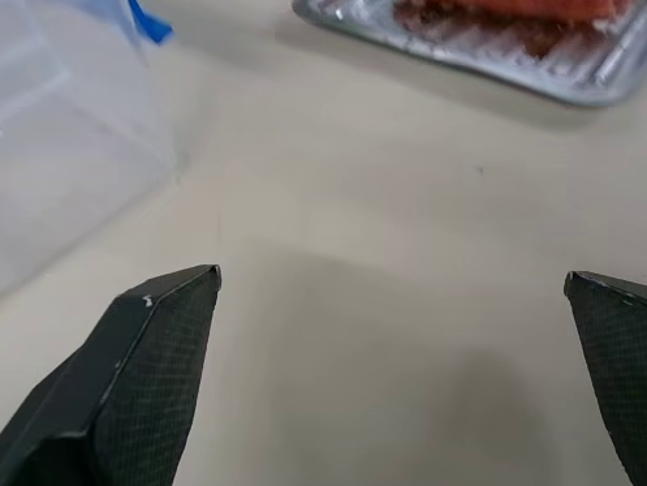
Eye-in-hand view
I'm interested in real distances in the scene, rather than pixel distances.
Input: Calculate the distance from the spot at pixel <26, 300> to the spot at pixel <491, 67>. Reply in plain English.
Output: Measured point to point, the spot at pixel <26, 300> and the spot at pixel <491, 67> are 18.3 cm apart.
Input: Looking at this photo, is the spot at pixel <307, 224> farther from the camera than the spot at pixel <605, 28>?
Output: No.
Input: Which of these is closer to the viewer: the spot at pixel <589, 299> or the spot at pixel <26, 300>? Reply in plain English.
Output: When the spot at pixel <589, 299> and the spot at pixel <26, 300> are compared by distance to the camera, the closer is the spot at pixel <589, 299>.
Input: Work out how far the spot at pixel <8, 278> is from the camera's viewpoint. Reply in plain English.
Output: The depth of the spot at pixel <8, 278> is 17.5 cm.
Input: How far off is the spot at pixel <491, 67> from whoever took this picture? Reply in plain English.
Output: The scene depth at the spot at pixel <491, 67> is 19.5 cm.
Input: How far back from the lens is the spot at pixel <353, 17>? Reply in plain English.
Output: The estimated depth of the spot at pixel <353, 17> from the camera is 22.9 cm.
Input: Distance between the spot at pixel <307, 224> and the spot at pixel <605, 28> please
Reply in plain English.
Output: A straight line from the spot at pixel <307, 224> to the spot at pixel <605, 28> would be 14.5 cm long.
